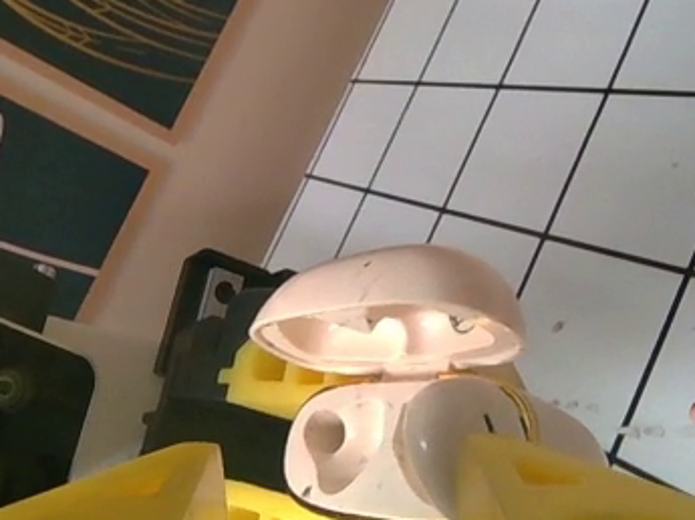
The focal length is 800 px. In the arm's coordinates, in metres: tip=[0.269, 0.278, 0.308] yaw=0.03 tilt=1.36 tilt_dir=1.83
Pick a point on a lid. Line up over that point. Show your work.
Lid: at (411, 309)
Spot straight below the gripper: below the picture
Error right in the picture ≈ -0.001 m
Error up in the picture ≈ 0.033 m
Picture right, in the arm's axes = (cos(yaw), sin(yaw)) = (cos(0.03), sin(0.03)) = (1.000, 0.030)
Picture up, in the arm's axes = (-sin(yaw), cos(yaw)) = (-0.030, 1.000)
Move = error right × picture right + error up × picture up = -0.001 × (1.000, 0.030) + 0.033 × (-0.030, 1.000) = (-0.002, 0.033) m
New position = tip + move = (0.269, 0.278) + (-0.002, 0.033) = (0.267, 0.311) m
Length of the move = √((-0.002)² + 0.033²) = 0.033 m
Already lined up (within 0.02 m)? 0.033 ≥ 0.02, so no
